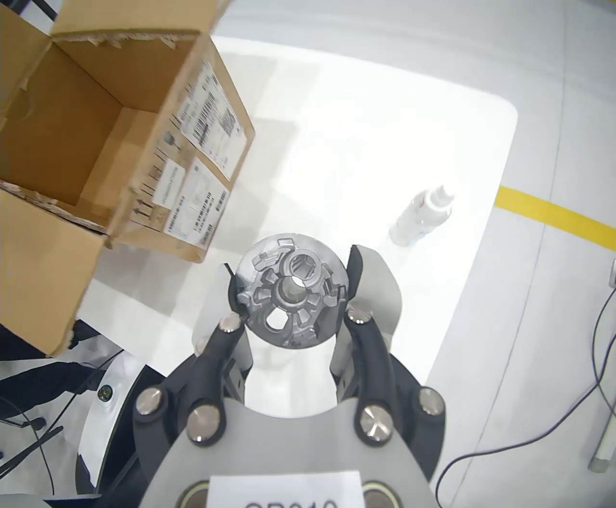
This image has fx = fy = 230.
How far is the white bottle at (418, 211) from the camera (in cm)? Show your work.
Real size ≈ 3.7 cm
Opposite edges: (411, 201), (432, 230)
Size in pixels = √((432 − 411)² + (230 − 201)²) = 36 px
Depth = focal length × real size / size in pixels = 230 × 3.7 / 36 = 23.6 cm
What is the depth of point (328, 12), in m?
1.272
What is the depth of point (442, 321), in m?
0.291
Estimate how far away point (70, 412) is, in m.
0.985
